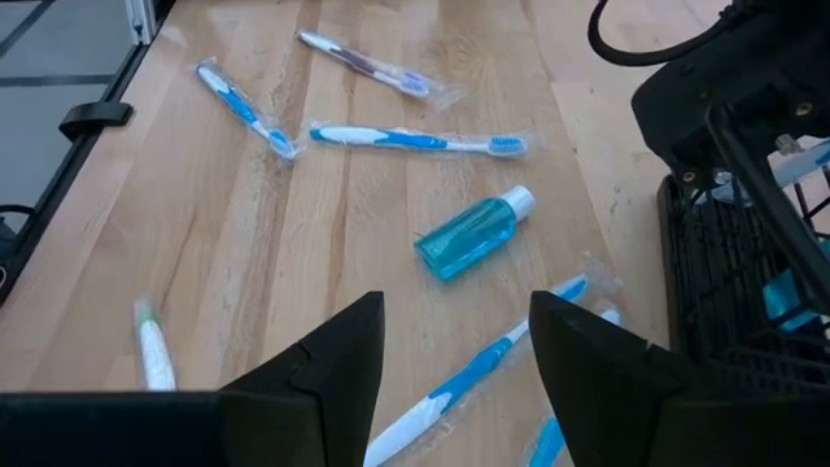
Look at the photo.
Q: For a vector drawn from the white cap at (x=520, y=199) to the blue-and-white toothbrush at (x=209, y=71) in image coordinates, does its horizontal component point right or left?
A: left
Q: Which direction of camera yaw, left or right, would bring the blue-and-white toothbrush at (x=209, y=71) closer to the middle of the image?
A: left
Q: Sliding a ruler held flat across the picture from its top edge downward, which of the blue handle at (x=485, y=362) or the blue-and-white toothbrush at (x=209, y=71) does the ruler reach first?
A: the blue-and-white toothbrush
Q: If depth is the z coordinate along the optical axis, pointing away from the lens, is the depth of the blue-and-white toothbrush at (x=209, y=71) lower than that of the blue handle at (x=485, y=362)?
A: no
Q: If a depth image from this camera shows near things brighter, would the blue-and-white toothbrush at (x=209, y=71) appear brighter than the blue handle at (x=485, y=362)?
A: no
